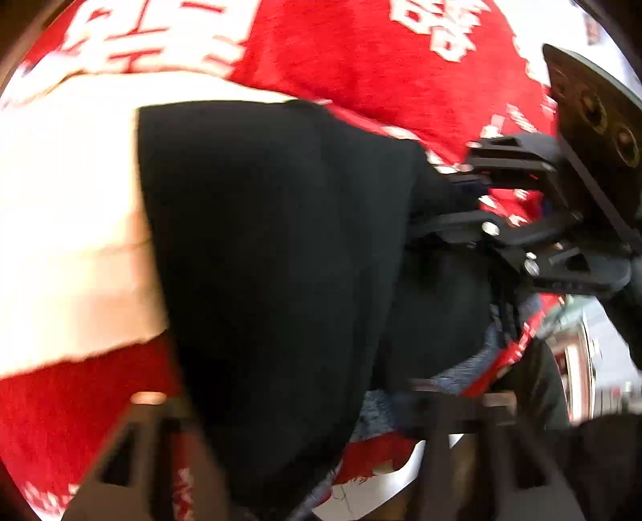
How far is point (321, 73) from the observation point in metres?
0.31

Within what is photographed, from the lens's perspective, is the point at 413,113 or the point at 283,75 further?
the point at 413,113

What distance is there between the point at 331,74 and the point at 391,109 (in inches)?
6.05

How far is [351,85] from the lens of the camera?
34.2cm

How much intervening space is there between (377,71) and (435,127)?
0.23m

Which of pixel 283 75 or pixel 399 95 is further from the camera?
pixel 399 95

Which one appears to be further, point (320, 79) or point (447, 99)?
point (447, 99)

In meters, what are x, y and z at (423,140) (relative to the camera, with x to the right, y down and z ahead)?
(0.240, -0.314, 0.488)

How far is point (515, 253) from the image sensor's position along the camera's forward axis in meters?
0.12

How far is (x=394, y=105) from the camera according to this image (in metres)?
0.40

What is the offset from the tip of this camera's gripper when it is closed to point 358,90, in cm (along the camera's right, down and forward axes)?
(6.6, -36.4, 22.4)

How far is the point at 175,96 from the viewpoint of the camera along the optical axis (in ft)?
0.63

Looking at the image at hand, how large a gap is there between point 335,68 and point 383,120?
177 millimetres

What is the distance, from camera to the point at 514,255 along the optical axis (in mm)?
115

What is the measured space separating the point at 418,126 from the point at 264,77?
0.35 m

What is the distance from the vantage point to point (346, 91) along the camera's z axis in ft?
1.16

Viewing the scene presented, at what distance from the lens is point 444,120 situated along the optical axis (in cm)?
44.5

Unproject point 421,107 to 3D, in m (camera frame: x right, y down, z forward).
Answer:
(0.211, -0.349, 0.404)

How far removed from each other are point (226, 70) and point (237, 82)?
30 millimetres

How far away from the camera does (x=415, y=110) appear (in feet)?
1.35

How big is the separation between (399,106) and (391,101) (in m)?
0.02

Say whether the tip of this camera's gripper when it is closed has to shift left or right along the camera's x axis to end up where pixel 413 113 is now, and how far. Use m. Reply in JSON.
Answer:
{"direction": "right", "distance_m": 0.193}

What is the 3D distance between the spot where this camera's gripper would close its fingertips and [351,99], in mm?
435

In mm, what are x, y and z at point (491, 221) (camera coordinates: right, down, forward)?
(102, -31, 121)
